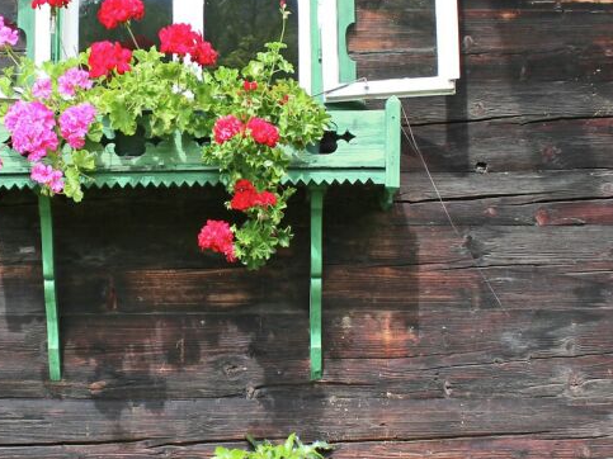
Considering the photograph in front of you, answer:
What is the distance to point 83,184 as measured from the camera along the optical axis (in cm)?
351

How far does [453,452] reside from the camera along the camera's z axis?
3.84m

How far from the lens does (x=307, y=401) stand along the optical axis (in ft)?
12.5

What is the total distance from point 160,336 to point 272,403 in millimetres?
394

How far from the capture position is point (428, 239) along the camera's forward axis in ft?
12.7

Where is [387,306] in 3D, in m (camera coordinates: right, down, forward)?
(0.24, 0.23, 3.84)

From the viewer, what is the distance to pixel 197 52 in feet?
11.2

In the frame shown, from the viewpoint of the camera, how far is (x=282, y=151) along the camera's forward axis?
134 inches

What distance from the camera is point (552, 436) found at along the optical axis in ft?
12.7

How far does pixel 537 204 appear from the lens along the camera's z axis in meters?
3.90

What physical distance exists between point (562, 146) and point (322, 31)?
0.83 meters

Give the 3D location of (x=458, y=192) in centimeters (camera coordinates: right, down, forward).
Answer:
(46, -12, 387)

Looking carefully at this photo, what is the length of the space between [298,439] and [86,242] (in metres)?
0.88

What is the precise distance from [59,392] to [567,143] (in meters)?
1.74

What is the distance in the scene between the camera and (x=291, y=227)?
3738mm

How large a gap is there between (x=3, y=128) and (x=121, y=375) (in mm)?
855

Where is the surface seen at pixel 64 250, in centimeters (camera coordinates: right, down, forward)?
(-75, 7, 378)

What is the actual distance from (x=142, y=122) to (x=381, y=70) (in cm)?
75
